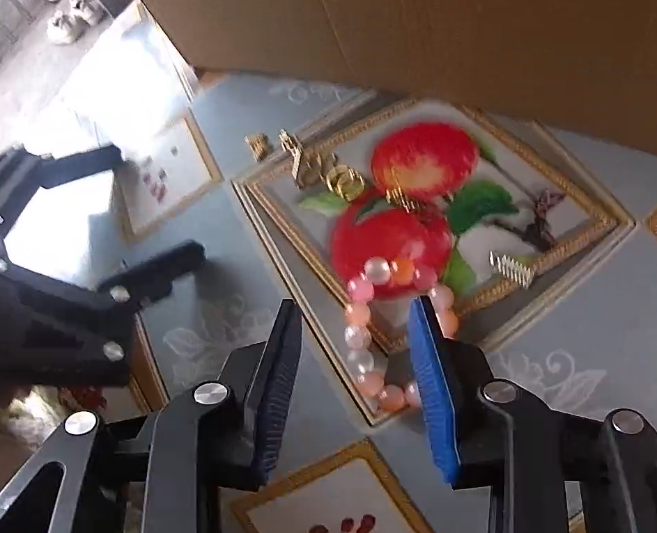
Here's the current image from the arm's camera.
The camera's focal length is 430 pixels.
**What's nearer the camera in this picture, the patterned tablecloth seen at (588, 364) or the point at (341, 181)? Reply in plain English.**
The patterned tablecloth seen at (588, 364) sits closer.

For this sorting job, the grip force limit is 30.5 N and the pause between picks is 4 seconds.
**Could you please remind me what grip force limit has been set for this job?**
The grip force limit is 30.5 N.

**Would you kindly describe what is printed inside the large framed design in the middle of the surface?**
It shows two round red fruits with green leaves inside a gold-coloured border.

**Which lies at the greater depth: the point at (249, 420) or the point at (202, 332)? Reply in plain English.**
The point at (202, 332), I'd say.

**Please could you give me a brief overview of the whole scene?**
Black gripper jaws reach over a grey-blue surface printed with framed fruit designs. A beaded loop in pink, orange and white lies near the jaws, with several small gold-coloured items and a silvery ridged item further away. A plain brown cardboard-like panel runs along the top.

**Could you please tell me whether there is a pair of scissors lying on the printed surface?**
No, there isn't.

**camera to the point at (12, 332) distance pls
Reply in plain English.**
Estimated at 137 mm.

